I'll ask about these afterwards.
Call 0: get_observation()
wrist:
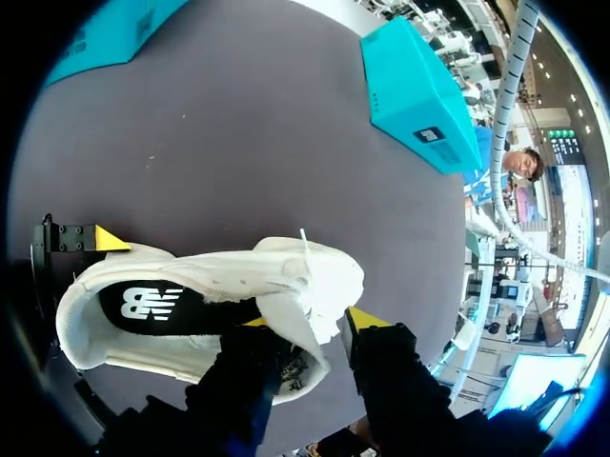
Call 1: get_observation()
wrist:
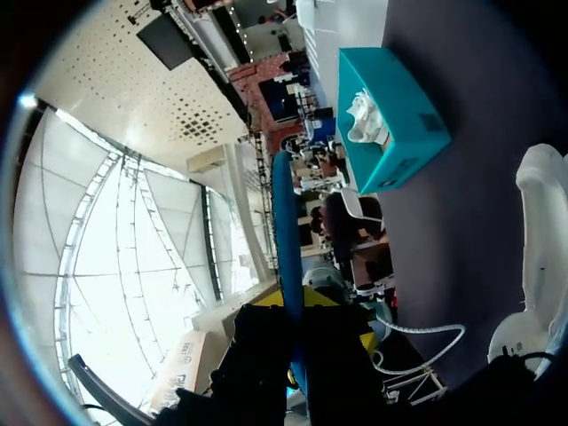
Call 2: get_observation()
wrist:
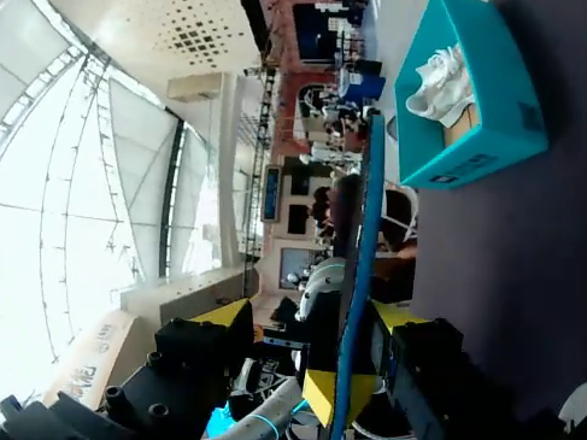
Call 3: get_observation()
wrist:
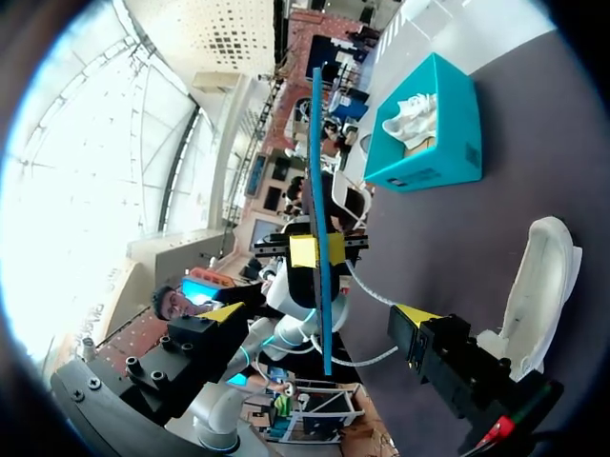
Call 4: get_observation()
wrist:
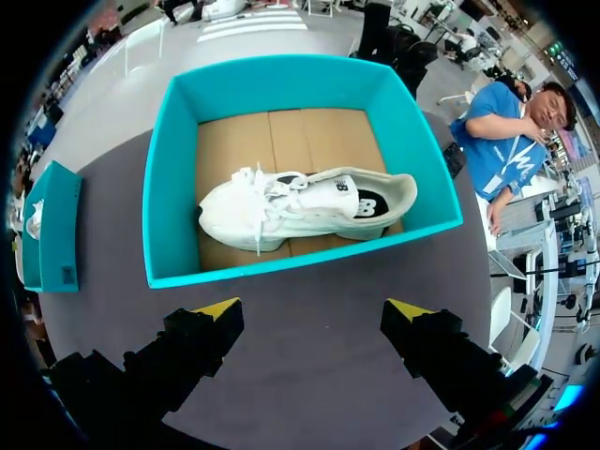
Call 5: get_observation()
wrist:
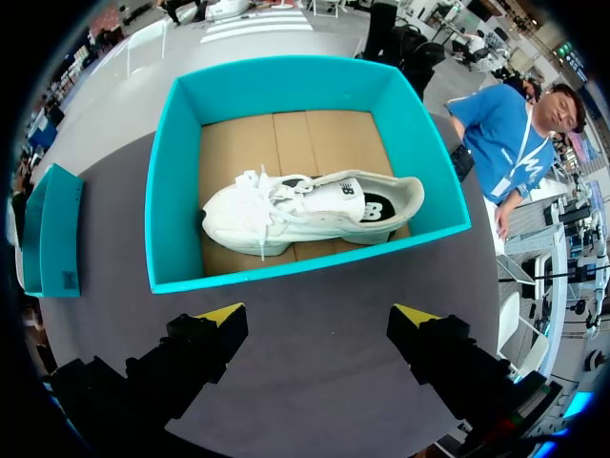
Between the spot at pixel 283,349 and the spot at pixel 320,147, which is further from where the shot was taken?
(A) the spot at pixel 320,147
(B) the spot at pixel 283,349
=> A
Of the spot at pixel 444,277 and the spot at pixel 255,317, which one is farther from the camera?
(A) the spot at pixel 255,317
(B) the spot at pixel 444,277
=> B
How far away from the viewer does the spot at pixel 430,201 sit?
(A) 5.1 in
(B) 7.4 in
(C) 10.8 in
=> C
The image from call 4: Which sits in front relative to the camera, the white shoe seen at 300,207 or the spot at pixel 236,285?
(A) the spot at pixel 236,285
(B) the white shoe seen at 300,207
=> B
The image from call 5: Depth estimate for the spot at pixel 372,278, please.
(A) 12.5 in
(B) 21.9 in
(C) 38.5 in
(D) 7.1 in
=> A
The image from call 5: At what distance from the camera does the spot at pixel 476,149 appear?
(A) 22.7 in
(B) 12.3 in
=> A
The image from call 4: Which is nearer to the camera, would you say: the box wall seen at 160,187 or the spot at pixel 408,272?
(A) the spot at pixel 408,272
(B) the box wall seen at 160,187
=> B
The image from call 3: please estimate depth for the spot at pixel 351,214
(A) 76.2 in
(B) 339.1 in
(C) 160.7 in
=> A
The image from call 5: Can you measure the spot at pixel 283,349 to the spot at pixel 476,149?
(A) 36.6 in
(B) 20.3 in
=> A
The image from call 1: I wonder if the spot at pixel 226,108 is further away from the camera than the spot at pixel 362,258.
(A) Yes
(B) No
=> A
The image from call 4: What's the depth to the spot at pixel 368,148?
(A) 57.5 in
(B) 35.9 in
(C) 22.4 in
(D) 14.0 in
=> D
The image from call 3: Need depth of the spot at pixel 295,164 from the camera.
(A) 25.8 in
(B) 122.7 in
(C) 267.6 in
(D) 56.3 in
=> C
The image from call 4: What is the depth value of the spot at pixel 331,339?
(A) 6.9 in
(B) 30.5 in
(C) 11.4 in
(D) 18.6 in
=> C
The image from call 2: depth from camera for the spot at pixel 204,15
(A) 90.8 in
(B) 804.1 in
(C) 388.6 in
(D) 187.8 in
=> D
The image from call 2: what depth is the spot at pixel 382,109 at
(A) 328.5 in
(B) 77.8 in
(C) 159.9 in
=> C
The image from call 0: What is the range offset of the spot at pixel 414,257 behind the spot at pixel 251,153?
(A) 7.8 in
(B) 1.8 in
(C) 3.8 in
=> A
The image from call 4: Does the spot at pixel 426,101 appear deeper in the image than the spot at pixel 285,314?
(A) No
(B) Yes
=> B
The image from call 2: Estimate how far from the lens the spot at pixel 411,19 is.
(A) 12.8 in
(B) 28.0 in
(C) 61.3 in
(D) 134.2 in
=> B
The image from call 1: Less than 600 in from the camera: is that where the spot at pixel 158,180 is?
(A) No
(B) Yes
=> B
